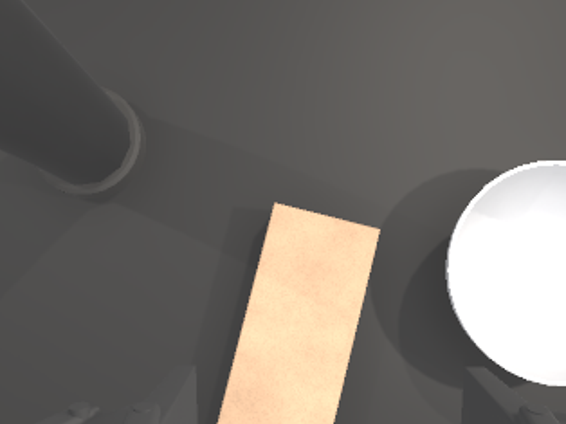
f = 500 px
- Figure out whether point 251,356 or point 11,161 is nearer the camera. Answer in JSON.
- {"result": "point 251,356"}
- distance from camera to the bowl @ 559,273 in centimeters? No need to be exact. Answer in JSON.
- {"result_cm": 40}
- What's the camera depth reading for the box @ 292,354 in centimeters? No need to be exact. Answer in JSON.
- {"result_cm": 36}
